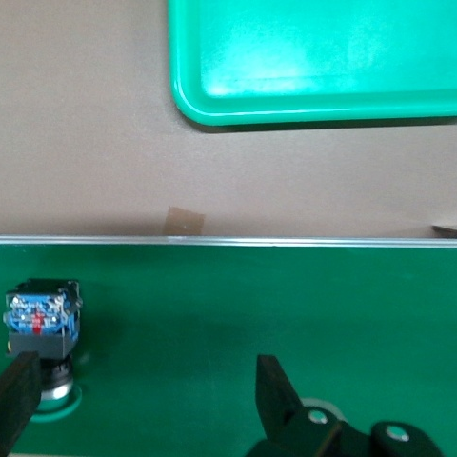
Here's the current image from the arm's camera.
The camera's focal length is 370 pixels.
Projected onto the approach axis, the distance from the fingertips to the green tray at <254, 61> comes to 0.122 m.
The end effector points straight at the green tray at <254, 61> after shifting 0.069 m right and 0.169 m up.
